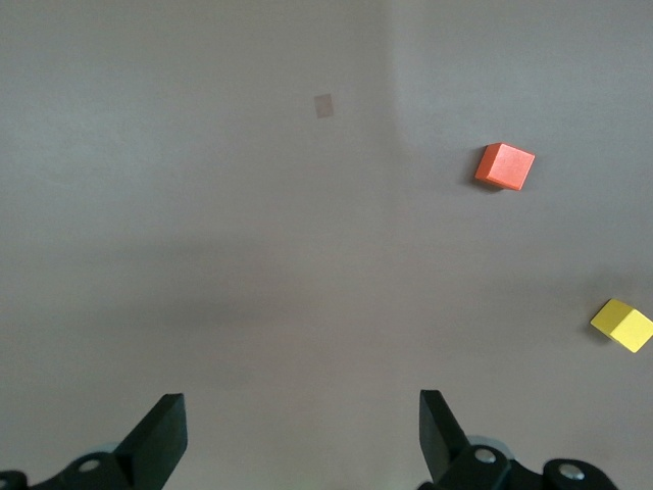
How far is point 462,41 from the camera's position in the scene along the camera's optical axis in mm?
523

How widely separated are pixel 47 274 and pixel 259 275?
0.323 m

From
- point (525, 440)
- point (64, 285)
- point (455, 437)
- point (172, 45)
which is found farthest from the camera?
point (525, 440)

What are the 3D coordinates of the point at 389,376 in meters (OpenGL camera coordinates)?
(0.094, -0.199, -0.622)

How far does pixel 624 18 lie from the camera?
51.5cm

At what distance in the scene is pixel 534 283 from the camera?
58.9cm

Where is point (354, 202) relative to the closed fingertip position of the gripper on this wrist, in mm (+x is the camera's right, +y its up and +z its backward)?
(46, 129, -403)

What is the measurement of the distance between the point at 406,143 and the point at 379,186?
0.070 meters

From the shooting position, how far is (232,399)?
0.633 meters

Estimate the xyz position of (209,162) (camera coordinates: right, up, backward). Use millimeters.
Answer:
(-170, 123, -558)

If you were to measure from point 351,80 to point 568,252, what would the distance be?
402 millimetres

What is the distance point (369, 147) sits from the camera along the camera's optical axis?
1.809ft

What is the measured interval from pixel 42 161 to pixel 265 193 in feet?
1.059

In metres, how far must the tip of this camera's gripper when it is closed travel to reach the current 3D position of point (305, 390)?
0.492

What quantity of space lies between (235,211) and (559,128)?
1.543ft

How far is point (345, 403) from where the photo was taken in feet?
2.075

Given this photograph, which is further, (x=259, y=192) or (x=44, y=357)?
(x=44, y=357)

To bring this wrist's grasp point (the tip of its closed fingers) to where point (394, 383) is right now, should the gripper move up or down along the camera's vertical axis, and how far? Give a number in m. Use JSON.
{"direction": "down", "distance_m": 0.149}

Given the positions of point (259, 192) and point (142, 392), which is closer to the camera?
point (259, 192)

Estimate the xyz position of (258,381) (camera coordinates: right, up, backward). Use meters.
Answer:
(-0.113, -0.209, -0.626)

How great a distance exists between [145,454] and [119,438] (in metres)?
0.655

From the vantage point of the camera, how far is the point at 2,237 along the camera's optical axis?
0.583 meters

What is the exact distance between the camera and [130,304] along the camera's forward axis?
23.70 inches

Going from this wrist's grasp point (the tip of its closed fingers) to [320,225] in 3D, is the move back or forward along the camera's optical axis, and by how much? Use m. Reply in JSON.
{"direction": "forward", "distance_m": 0.410}

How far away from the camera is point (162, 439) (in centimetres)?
13.0

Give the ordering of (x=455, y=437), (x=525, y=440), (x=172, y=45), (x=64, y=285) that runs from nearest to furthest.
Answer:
(x=455, y=437) < (x=172, y=45) < (x=64, y=285) < (x=525, y=440)

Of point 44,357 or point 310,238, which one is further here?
point 44,357
